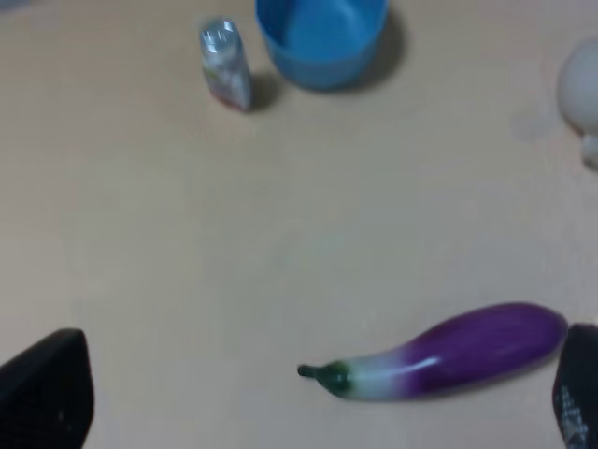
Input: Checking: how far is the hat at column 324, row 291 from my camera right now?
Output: no hat in view
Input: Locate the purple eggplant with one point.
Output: column 458, row 352
